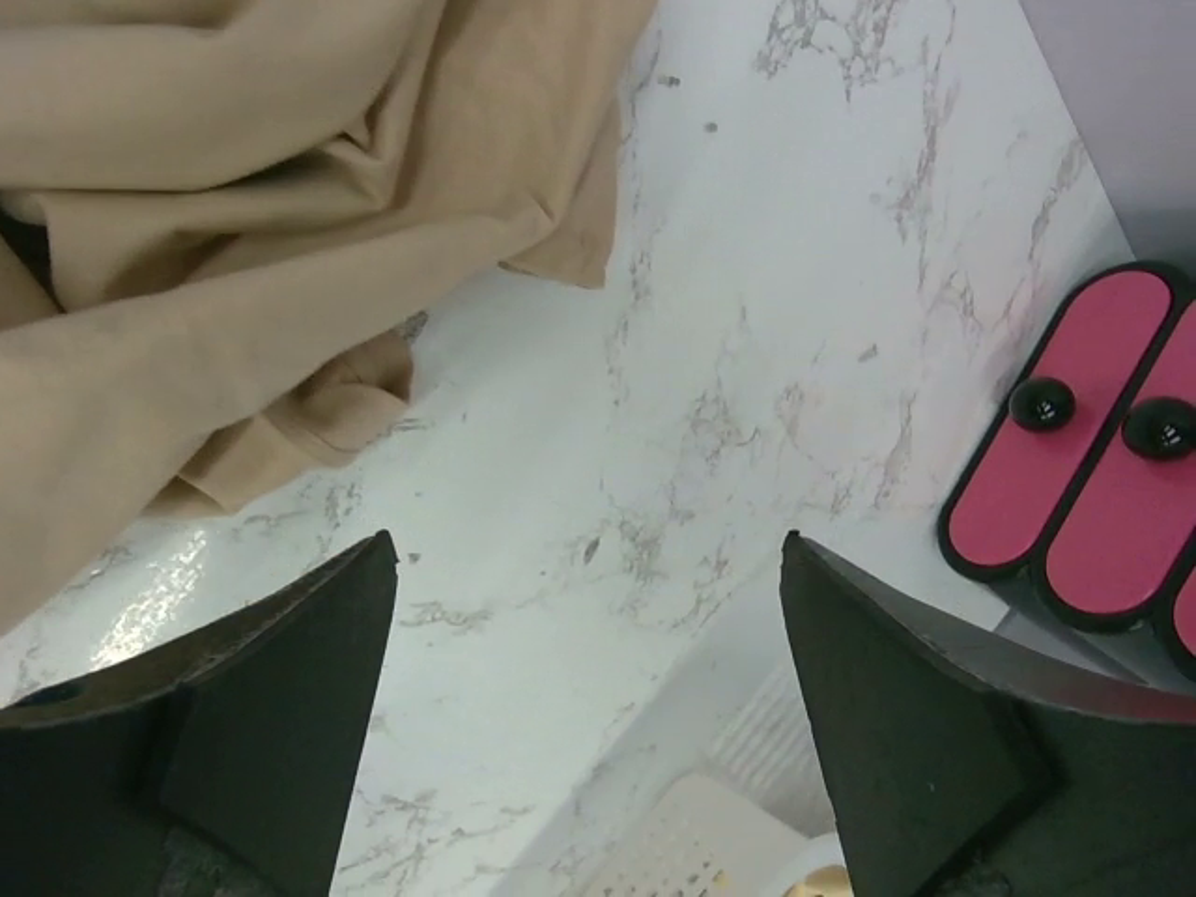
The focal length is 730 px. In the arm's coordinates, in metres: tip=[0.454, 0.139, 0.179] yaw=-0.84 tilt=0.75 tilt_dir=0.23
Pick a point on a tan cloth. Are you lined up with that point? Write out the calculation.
Tan cloth: pixel (258, 178)
Going straight down, the gripper lands at: (423, 420)
Gap right in the picture ≈ -0.053 m
Gap up in the picture ≈ 0.082 m
Picture right, in the arm's axes = (cos(yaw), sin(yaw)) = (cos(-0.84), sin(-0.84)) = (0.667, -0.745)
Picture up, in the arm's axes = (-sin(yaw), cos(yaw)) = (0.745, 0.667)
Move = gap right * picture right + gap up * picture up = -0.053 * (0.667, -0.745) + 0.082 * (0.745, 0.667) = (0.026, 0.094) m
Goal = tip + move = (0.454, 0.139) + (0.026, 0.094) = (0.480, 0.233) m
Length of the move = sqrt(0.026^2 + 0.094^2) = 0.098 m
Lined up (within 0.02 m)? 0.098 >= 0.02, so no
